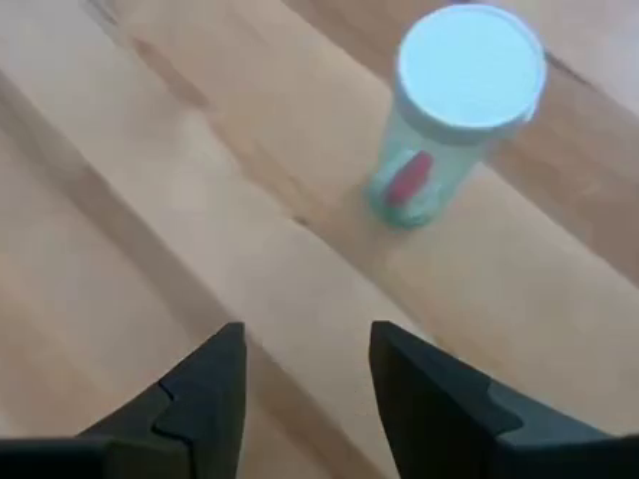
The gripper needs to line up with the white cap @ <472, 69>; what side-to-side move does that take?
right: 1.0in
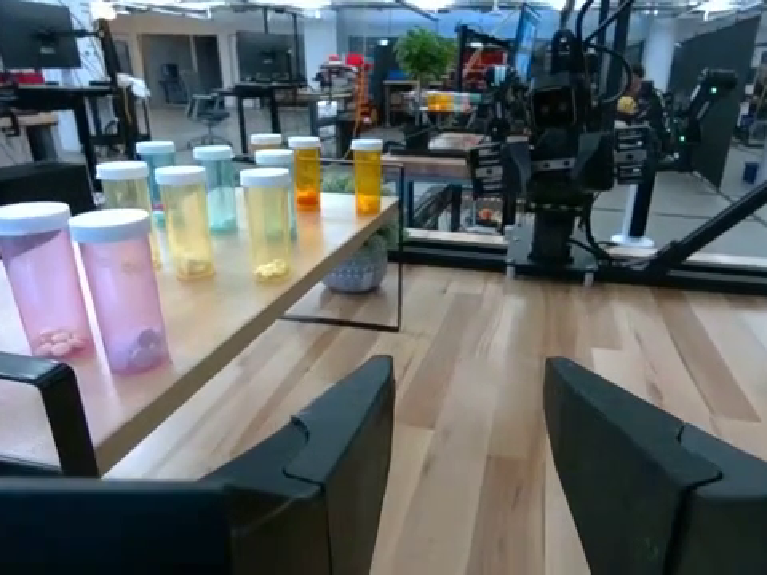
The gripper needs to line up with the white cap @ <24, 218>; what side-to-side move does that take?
left: 6.3in
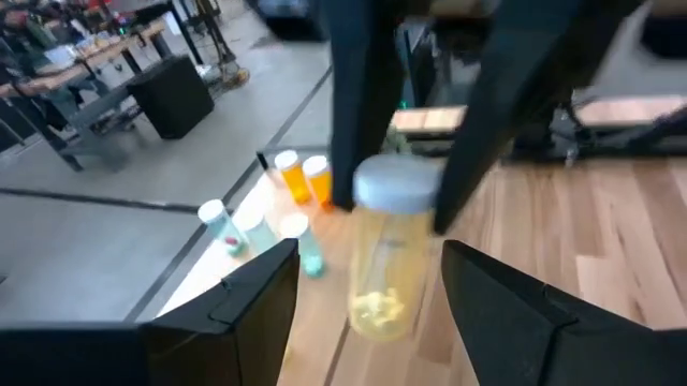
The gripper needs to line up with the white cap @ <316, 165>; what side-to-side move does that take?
left: 1.7in
